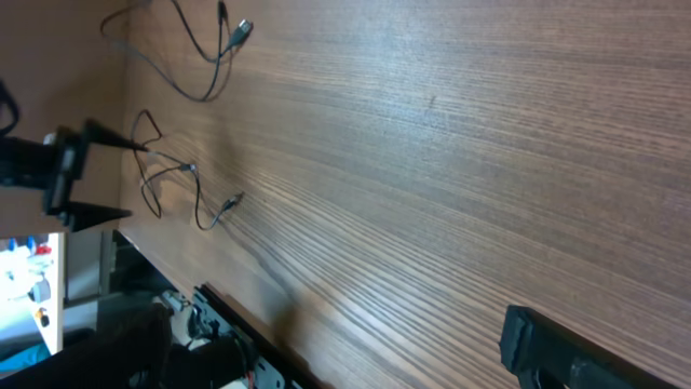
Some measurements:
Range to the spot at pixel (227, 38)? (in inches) 20.1 inches
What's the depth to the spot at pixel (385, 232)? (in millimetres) 357 millimetres
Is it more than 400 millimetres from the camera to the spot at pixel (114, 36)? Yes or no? yes
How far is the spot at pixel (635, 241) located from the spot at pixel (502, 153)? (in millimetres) 106 millimetres
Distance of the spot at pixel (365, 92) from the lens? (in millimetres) 364 millimetres
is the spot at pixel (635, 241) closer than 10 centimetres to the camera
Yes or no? no
